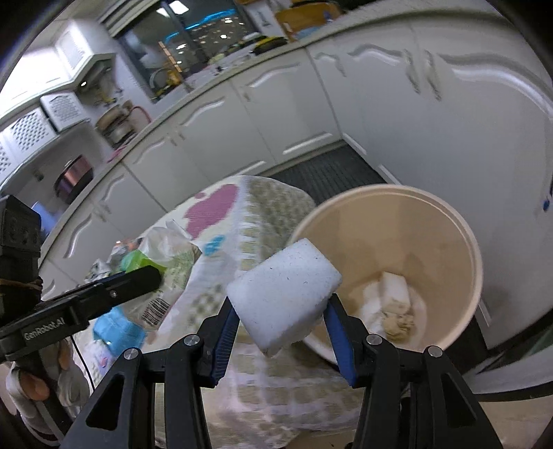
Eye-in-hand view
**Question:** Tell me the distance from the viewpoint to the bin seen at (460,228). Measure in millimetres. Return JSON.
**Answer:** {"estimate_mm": 204}

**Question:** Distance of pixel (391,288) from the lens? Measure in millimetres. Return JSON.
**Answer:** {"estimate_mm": 391}

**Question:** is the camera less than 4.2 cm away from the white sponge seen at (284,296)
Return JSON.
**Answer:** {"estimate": false}

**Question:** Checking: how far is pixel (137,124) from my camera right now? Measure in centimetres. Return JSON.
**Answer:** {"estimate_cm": 135.9}

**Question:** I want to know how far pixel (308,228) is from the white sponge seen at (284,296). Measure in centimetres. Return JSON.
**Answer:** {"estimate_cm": 23.0}

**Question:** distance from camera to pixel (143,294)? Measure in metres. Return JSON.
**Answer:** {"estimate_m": 0.127}

